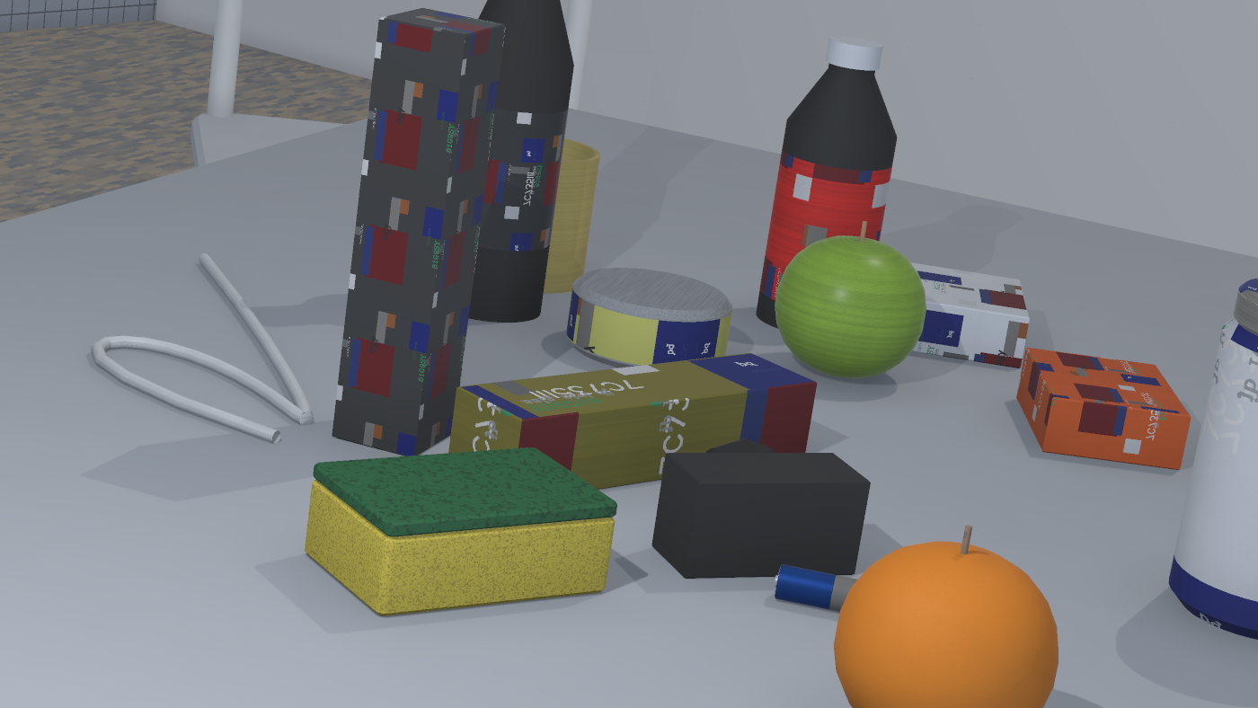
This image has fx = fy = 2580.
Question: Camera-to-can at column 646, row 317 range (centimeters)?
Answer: around 131.7 centimeters

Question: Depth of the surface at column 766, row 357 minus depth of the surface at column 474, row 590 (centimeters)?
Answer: around 39.6 centimeters

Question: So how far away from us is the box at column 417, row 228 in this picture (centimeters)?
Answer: around 112.6 centimeters

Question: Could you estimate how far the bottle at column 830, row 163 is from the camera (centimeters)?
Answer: around 141.5 centimeters

